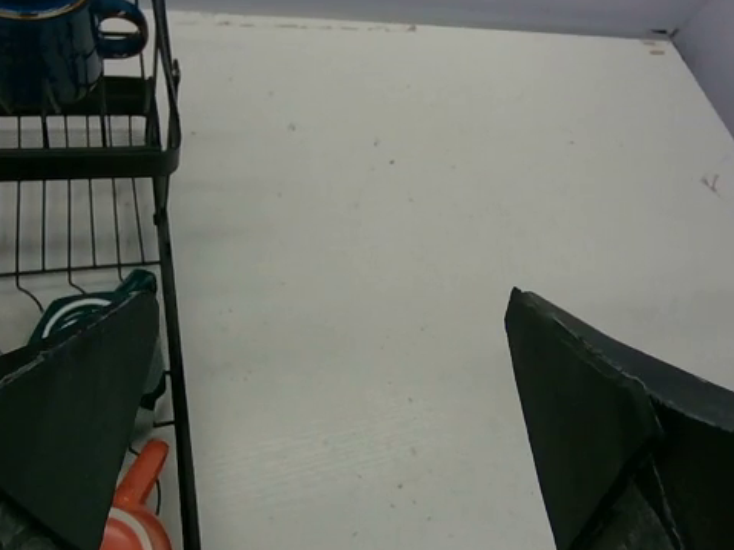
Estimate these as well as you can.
How far ahead, along the approach direction, is the dish rack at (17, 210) from the gripper fingers?
[1] 12.3 centimetres
[2] 6.1 centimetres
[3] 50.9 centimetres
[4] 25.1 centimetres
-> 4
Give me the side offset to the dish rack, measured from the fingertips.
[1] 26.4 centimetres left
[2] 26.4 centimetres right
-> 1
Forward distance along the tool axis, fingertips to the dark teal mug at (28, 3)?
[1] 11.0 centimetres
[2] 17.2 centimetres
-> 2
Relative to my fingertips, how far to the side is the dark teal mug at (28, 3)?
[1] 13.8 centimetres right
[2] 13.8 centimetres left
-> 2
